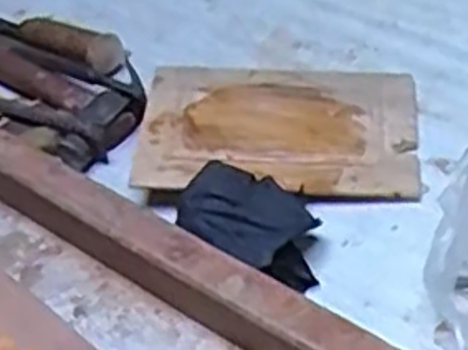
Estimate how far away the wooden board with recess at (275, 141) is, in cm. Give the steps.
Opposite edges: (139, 130), (419, 139)
Actual span ≈ 22.6 cm
Span in pixels = √((419 − 139)² + (139 − 130)²) = 280 px
Focal length ≈ 920 px
Distance from the camera = focal length × actual span / span in pixels = 920 × 22.6 / 280 = 74.3 cm
